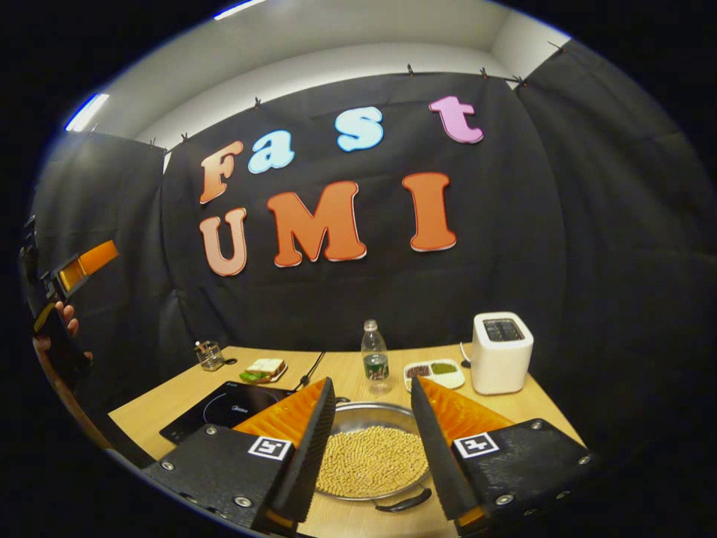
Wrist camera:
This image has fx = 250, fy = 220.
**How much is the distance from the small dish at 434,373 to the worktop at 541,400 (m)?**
0.319 m

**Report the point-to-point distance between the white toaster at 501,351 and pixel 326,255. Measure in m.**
0.631 m

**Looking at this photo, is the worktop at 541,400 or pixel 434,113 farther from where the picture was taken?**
pixel 434,113

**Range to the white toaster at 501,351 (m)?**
0.436 m

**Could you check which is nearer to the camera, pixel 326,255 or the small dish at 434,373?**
the small dish at 434,373

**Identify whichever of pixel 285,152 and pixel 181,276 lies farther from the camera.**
pixel 181,276

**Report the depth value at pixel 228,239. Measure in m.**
0.896 m

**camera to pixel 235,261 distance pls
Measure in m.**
0.899 m

